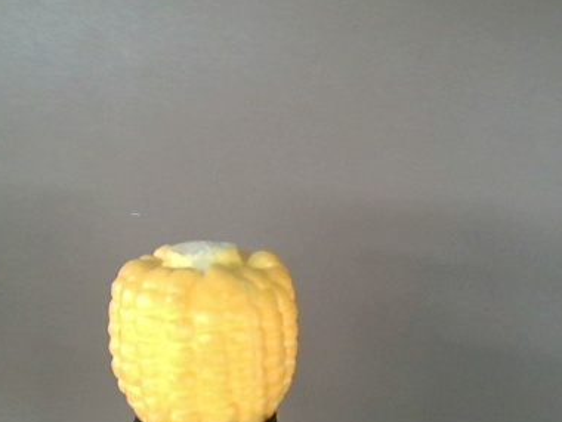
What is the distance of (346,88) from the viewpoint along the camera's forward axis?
32.9 cm

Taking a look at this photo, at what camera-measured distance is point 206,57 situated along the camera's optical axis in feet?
1.076

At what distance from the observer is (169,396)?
119mm

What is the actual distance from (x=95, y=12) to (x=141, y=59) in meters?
0.037

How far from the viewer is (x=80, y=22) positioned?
326 mm

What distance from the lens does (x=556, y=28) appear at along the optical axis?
32.2 centimetres

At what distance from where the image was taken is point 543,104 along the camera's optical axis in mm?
328

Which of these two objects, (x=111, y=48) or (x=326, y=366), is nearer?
(x=111, y=48)

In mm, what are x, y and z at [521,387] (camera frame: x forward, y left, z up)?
(355, -147, -108)

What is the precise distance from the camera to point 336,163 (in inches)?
13.23

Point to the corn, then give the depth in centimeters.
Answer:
(203,335), 11.7 centimeters

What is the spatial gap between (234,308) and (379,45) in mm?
242

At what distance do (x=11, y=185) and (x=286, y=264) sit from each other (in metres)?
0.176

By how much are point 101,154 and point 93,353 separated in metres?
0.128

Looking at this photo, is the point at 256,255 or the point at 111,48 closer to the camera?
the point at 256,255

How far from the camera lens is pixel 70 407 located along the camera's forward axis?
0.366m

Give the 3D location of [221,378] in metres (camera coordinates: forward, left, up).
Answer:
(0.118, 0.013, -0.035)
